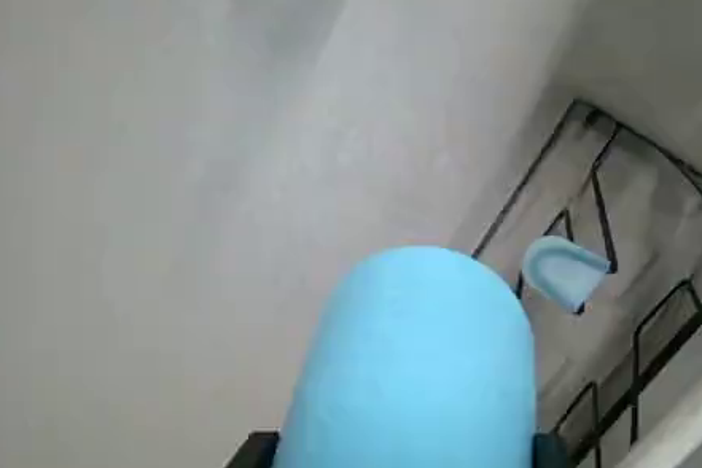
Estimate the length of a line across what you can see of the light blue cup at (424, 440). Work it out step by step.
Actual size ~ 5.2 cm
Opposite edges: (282, 435), (530, 445)
Size in pixels = sqrt((530 - 282)**2 + (445 - 435)**2) = 248 px
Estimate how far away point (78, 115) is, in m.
0.366
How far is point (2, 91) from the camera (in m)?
0.366
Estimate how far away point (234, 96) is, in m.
0.351
